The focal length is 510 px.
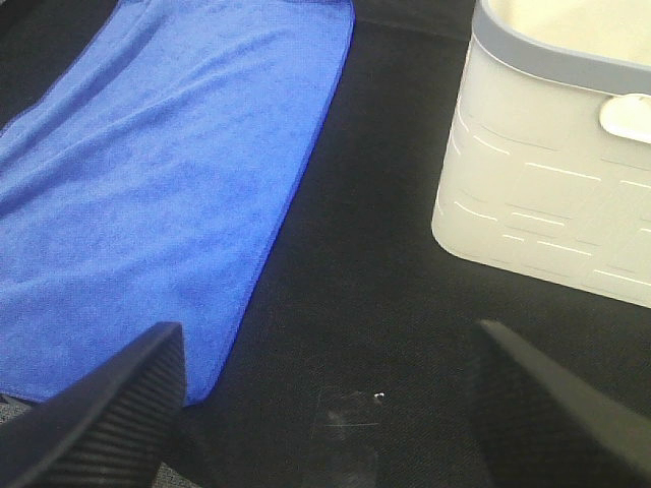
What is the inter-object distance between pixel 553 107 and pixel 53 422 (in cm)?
29.3

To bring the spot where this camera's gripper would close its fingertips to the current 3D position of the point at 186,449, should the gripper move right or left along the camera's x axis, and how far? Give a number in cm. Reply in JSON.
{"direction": "left", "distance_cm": 8.9}

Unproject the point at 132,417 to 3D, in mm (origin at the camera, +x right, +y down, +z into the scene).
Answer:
(-34, 33, 90)

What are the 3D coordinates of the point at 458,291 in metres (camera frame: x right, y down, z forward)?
(0.108, 0.053, 0.414)

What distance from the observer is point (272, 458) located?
1.073 ft

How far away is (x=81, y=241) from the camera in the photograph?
0.420m

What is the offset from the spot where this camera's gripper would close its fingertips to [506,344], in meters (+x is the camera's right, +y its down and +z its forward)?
(0.036, -0.008, -0.018)

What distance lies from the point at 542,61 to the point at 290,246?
0.786 ft

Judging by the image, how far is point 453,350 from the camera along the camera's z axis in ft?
1.250

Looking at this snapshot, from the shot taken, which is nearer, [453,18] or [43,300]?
[43,300]

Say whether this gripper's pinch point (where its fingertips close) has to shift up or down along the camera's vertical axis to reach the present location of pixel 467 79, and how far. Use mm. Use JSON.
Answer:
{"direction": "up", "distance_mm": 124}

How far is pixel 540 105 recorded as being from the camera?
0.967 feet

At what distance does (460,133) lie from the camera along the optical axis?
34.8 cm

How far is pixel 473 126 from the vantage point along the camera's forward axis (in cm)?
32.9

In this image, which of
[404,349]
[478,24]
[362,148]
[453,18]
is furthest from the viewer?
[453,18]

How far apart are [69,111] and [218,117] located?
146mm

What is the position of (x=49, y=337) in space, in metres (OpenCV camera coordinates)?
(-0.197, 0.079, 0.367)

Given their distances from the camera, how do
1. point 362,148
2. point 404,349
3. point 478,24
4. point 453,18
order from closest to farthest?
point 478,24 < point 404,349 < point 362,148 < point 453,18

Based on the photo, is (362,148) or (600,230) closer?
(600,230)

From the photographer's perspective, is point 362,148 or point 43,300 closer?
point 43,300

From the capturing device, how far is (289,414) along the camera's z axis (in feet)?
1.132

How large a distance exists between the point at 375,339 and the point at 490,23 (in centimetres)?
22.7

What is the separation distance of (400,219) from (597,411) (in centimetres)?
38.2

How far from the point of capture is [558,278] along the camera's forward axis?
0.414 meters

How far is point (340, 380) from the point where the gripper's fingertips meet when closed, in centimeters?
25.3

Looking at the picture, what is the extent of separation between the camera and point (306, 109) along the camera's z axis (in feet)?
1.793

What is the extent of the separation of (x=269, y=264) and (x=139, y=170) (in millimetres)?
161
